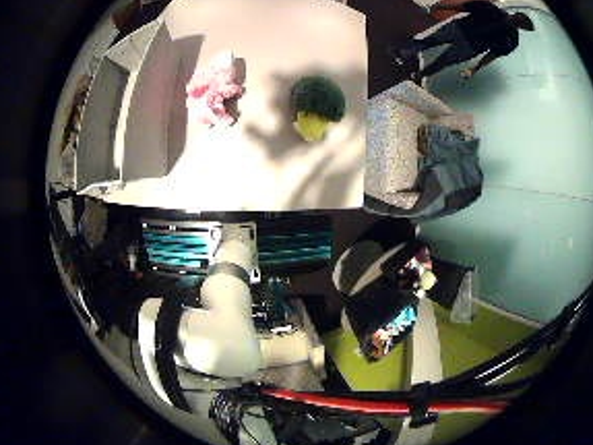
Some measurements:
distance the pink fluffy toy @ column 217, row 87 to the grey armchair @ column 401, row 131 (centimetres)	105.6
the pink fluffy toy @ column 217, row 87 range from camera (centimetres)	21.6
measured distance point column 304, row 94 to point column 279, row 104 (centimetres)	8.5
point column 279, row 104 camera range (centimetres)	31.1
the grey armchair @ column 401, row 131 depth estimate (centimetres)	73.6
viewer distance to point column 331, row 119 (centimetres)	31.0
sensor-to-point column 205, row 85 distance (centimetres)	20.0
